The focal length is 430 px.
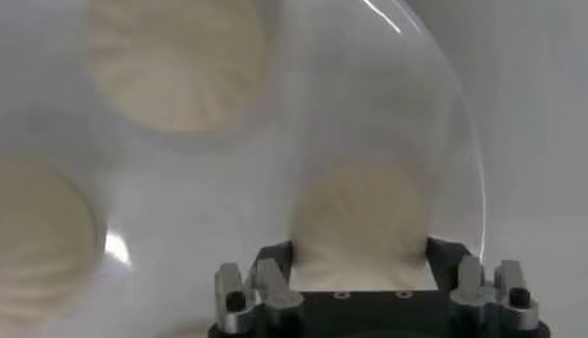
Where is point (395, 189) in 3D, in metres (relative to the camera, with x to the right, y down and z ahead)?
(0.054, 0.011, 0.227)

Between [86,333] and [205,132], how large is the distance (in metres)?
0.12

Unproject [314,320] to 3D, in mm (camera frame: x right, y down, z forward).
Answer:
(7, 51, 146)

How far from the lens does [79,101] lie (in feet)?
0.71

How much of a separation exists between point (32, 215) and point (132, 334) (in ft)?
0.26

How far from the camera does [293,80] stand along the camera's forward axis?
0.734 feet

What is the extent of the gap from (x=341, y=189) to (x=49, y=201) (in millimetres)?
143

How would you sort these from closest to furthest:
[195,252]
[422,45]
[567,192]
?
[422,45] < [195,252] < [567,192]

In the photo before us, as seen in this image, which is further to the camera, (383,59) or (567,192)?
(567,192)

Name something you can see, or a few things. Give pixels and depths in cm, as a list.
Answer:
- plate [444,101]: 22.2 cm

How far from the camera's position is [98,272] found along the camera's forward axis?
9.11 inches

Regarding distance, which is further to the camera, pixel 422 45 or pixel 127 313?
pixel 127 313

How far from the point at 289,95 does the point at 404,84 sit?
2.40 inches

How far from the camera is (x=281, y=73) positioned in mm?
223

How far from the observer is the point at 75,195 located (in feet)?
0.73

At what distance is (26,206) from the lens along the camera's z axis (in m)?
0.22

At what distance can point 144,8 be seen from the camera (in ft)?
0.67

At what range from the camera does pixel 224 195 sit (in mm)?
231
